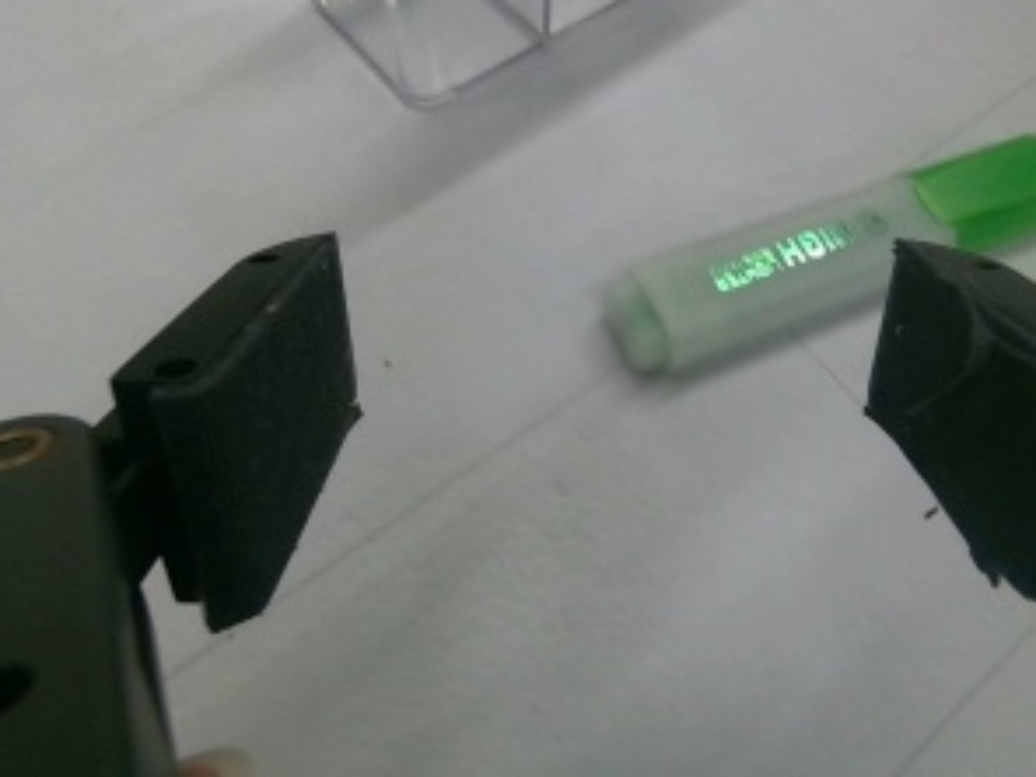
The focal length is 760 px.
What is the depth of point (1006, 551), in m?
0.08
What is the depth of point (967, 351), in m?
0.09
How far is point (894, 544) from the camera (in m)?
0.15
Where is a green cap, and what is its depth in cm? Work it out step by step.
Location: (1002, 190)
Edge pixels: (986, 148), (1013, 234)
Size in the image = √((1013 - 986)² + (234 - 148)²) = 90 px
Actual size ≈ 2.3 cm
Depth = focal length × actual size / size in the image = 760 × 2.3 / 90 = 19.4 cm
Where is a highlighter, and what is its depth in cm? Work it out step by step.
Location: (729, 292)
Edge pixels: (825, 204), (860, 299)
Size in the image = √((860 - 825)² + (299 - 204)²) = 101 px
Actual size ≈ 2.4 cm
Depth = focal length × actual size / size in the image = 760 × 2.4 / 101 = 18.1 cm
